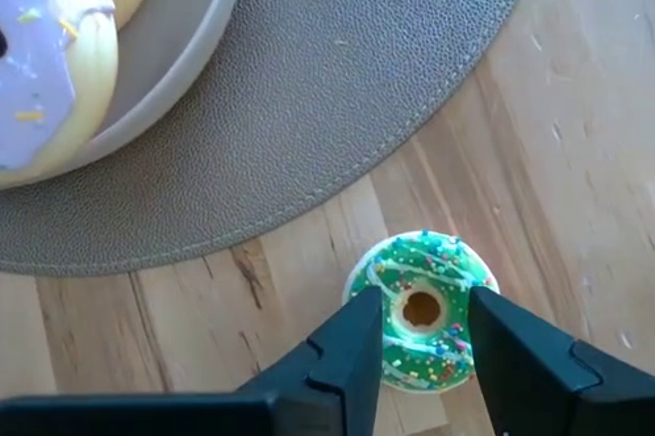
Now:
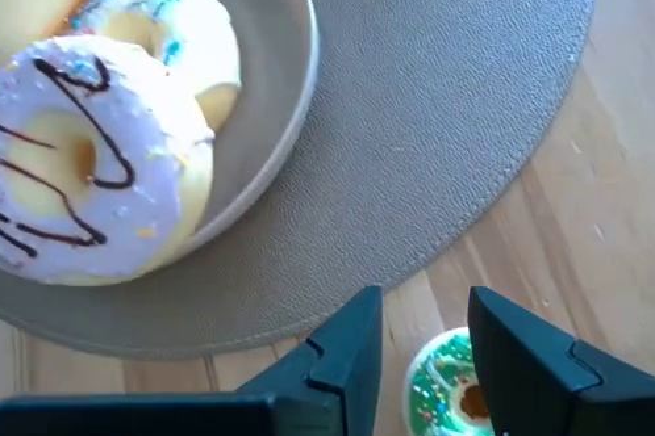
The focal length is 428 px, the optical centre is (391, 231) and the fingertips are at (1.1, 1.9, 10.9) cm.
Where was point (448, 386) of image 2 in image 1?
[390, 291]
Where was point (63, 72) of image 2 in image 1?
out of view
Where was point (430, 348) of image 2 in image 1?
[371, 254]
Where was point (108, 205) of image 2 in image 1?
out of view
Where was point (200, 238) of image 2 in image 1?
[108, 140]
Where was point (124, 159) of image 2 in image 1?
out of view
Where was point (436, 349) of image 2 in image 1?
[376, 254]
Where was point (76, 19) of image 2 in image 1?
out of view
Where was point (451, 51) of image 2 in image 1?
out of view
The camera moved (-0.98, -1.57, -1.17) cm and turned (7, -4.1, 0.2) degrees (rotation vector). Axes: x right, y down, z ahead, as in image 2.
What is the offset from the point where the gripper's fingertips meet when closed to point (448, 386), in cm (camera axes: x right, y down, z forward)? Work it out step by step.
In image 1: (390, 291)
Lens distortion: small
Without the rotation = (390, 291) rotated by (-7, 4.1, -0.2) degrees = (421, 346)
Disparity in y = 346 - 386 = -40 px
Pixels from centre = 346 - 231 = 115 px
Depth = (focal length * move down - pixels from centre * move ahead) / disparity = (428 * (-1.57) - 115 * (-1.17)) / (-40) = (-671.96 - (-134.55)) / (-40) = -537.41 / (-40) = 13.4 cm
Right of the camera = (x - centre x) * depth / focal length = (448 - 391) * 13.4 / 428 = 1.8 cm
Down from the camera = (y - centre y) * depth / focal length = (386 - 231) * 13.4 / 428 = 4.9 cm
Offset = (right, down, depth) - fingertips = (1.8, 4.9, 13.4) - (1.1, 1.9, 10.9) = (0.7, 3.0, 2.5) cm
Between the fingers? no
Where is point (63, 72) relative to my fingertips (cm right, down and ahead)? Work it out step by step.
In image 1: out of view, so can't triangulate
Depth: about 12.8 cm
Right of the camera = (x - centre x) * depth / focal length = (63 - 391) * 12.8 / 428 = -9.8 cm
Down from the camera = (y - centre y) * depth / focal length = (72 - 231) * 12.8 / 428 = -4.8 cm
Offset = (right, down, depth) - fingertips = (-9.8, -4.8, 12.8) - (1.1, 1.9, 10.9) = (-10.9, -6.7, 1.9) cm
Between the fingers? no
